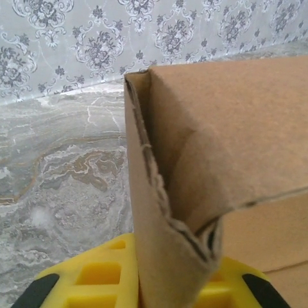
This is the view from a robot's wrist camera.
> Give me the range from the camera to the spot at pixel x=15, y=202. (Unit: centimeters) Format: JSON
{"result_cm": 21.1}
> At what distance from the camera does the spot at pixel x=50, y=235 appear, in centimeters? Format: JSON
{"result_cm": 19.5}
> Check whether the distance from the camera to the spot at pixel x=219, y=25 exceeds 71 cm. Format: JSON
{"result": false}
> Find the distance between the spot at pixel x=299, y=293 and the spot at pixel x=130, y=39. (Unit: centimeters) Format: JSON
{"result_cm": 33.0}
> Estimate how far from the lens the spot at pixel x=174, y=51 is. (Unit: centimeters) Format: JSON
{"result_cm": 39.1}
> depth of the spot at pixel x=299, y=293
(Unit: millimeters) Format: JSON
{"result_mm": 169}
